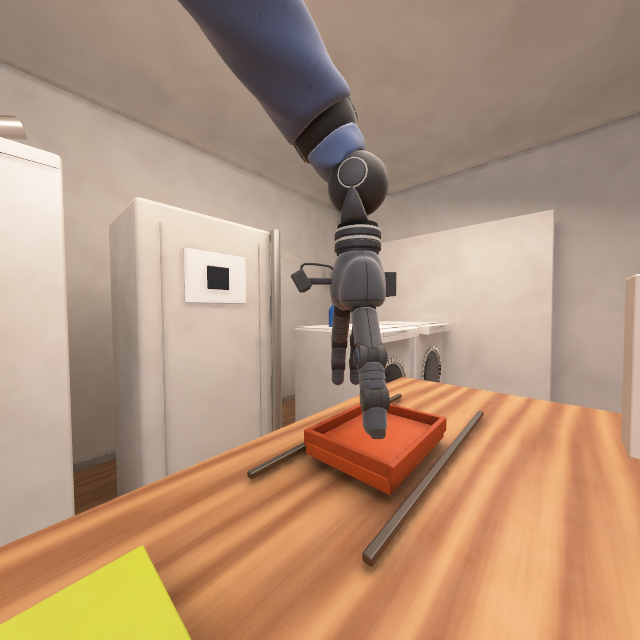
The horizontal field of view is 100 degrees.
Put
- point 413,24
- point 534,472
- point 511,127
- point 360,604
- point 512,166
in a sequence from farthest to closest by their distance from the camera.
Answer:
1. point 512,166
2. point 511,127
3. point 413,24
4. point 534,472
5. point 360,604

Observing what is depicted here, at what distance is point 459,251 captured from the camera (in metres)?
2.528

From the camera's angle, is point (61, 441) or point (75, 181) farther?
point (75, 181)

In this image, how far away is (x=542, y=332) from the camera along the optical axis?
2139 mm

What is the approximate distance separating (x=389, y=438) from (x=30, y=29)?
2468 mm

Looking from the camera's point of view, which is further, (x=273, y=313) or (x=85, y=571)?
(x=273, y=313)

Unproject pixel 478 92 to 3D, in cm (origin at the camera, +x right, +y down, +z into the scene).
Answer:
(104.7, -150.2, 175.9)

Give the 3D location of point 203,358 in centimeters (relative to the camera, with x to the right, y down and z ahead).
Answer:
(-49.5, 16.4, 113.3)

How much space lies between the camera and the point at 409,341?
6.648 feet

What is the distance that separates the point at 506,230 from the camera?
7.477 ft

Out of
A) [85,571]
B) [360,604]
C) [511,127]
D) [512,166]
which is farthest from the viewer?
[512,166]

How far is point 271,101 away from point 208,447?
124.9cm

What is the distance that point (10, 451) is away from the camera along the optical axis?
2.624 ft

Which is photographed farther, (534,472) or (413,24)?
(413,24)

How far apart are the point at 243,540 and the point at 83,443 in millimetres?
2290

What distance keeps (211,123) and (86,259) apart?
1.345 metres

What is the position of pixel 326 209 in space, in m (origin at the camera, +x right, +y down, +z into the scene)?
(0.089, -1.511, 3.642)

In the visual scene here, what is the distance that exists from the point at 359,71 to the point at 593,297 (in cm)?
240.9

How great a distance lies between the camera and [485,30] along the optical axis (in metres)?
1.370

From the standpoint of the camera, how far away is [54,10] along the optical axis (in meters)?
1.266

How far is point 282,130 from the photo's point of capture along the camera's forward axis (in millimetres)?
330

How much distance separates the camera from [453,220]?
2804mm

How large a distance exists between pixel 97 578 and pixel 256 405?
3.934ft
